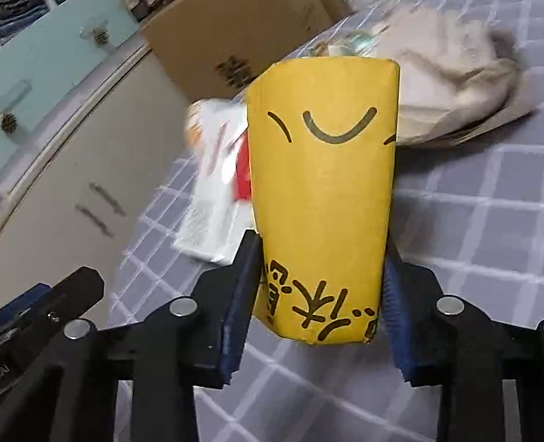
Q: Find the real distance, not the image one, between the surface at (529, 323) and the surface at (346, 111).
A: About 11.0 centimetres.
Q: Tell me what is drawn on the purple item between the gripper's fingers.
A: The item is yellow, not purple; it has dark curved lines and markings.
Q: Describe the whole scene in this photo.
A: Black gripper fingers are around a yellow item with dark curved lines near its top and dark markings near its bottom. Behind it, out of focus, are a white and red item, a crumpled beige item and something brown on a bluish-grey surface with lines. A pale grey panel or object is on the left.
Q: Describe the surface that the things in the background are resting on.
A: A bluish-grey surface with a grid of lines
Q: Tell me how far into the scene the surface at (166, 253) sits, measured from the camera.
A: About 29.0 centimetres from the camera.
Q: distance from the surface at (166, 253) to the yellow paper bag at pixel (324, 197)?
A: About 21.9 centimetres, straight-line.
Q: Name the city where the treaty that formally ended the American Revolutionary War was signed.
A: It was signed in Paris in 1783.
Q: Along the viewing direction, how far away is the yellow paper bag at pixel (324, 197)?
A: About 9.8 centimetres.
